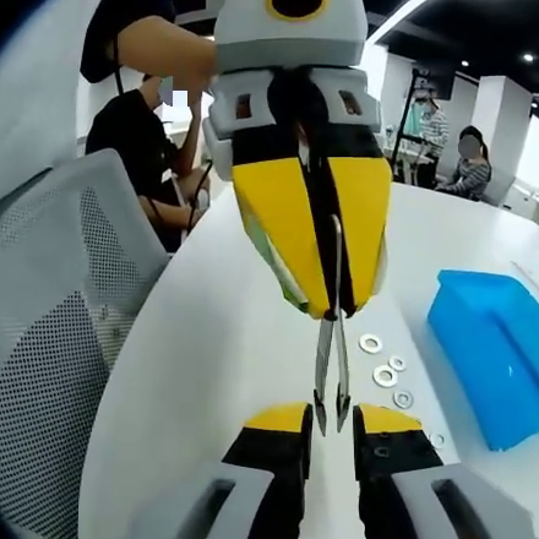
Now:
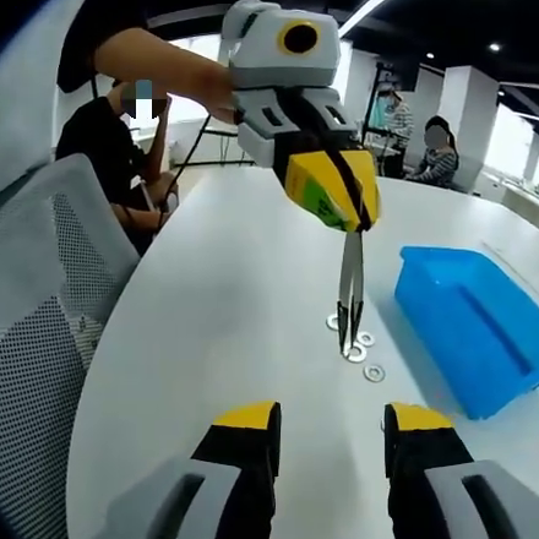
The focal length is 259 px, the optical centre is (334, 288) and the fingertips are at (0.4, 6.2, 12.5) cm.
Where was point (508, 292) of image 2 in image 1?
[538, 320]
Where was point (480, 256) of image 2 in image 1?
[514, 281]
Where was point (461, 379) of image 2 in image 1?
[487, 410]
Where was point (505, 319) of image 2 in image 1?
[533, 348]
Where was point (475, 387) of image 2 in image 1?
[499, 418]
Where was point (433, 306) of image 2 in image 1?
[464, 333]
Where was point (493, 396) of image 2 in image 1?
[515, 427]
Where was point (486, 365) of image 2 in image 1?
[512, 396]
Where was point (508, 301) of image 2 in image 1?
[537, 330]
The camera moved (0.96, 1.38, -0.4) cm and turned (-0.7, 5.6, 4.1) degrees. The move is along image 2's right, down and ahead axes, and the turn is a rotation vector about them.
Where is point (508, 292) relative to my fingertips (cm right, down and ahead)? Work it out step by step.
In image 1: (538, 320)
Lens distortion: too large to triangulate
Estimated depth ~ 23.3 cm
Right of the camera ~ 18.8 cm
Down from the camera ~ 0.4 cm
From the fingertips = (right, down, depth) - fingertips = (18.8, 0.4, 23.3) - (0.4, 6.2, 12.5) = (18.4, -5.8, 10.8) cm
Between the fingers? no
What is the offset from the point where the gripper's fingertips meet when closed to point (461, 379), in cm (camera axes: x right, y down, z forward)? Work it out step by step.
In image 1: (487, 410)
Lens distortion: too large to triangulate
Estimated depth ~ 16.8 cm
Right of the camera ~ 9.4 cm
Down from the camera ~ 6.8 cm
From the fingertips = (right, down, depth) - fingertips = (9.4, 6.8, 16.8) - (0.4, 6.2, 12.5) = (9.0, 0.6, 4.3) cm
Between the fingers? no
